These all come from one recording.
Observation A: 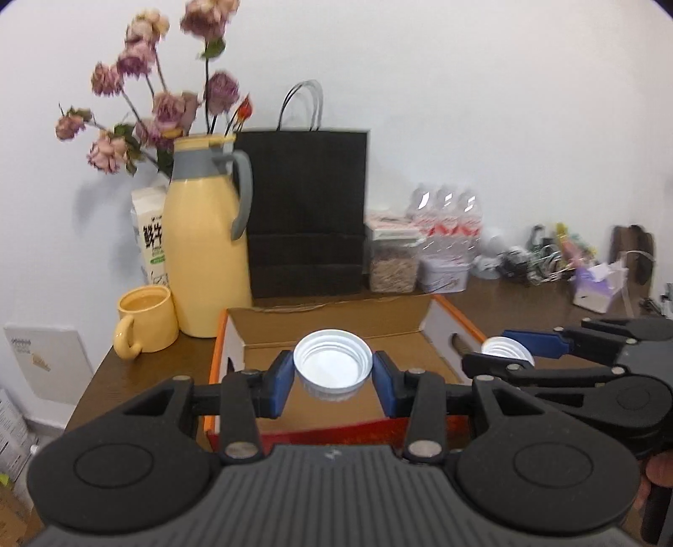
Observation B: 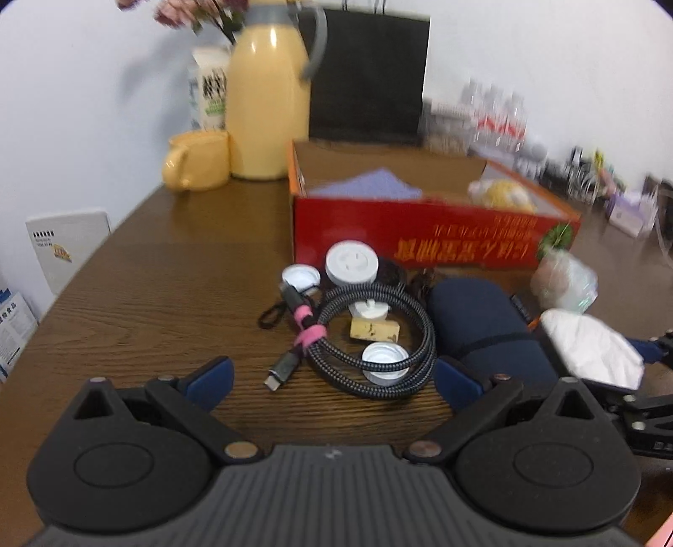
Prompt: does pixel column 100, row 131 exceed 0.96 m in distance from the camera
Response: nope

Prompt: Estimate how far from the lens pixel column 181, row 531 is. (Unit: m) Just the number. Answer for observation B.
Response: 0.034

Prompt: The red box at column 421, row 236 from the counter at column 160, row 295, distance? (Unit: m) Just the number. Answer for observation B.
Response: 0.230

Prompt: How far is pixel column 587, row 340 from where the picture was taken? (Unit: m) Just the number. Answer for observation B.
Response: 0.179

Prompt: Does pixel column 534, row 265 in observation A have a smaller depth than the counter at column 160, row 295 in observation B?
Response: nope

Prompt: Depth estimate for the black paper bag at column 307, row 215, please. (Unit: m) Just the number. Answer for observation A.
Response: 0.588

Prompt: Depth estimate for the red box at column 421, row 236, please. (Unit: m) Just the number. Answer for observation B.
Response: 0.263

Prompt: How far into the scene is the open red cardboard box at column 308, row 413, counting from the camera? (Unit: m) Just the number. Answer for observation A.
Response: 0.351

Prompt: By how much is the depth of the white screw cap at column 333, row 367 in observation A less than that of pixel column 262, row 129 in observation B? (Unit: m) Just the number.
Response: 0.281

